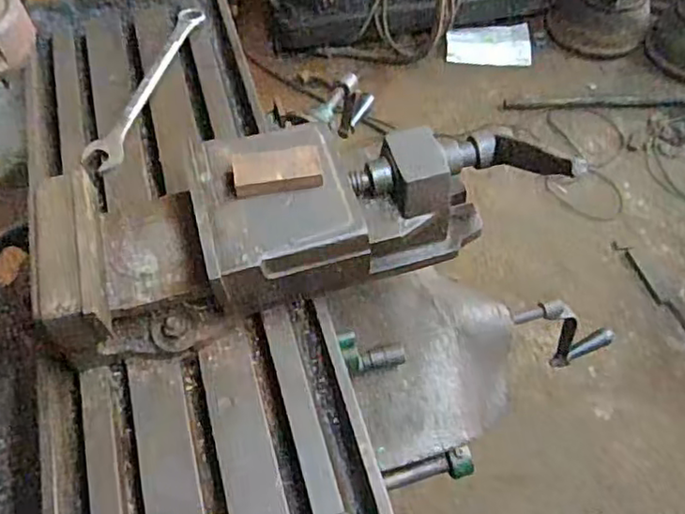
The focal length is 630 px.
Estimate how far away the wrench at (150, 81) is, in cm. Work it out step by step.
Edge pixels: (205, 14), (97, 169)
Physical size across the view ≈ 22.5 cm
Size in pixels = √((205 - 97)² + (169 - 14)²) = 189 px
Distance = focal length · physical size / size in pixels = 630 · 22.5 / 189 = 75.0 cm
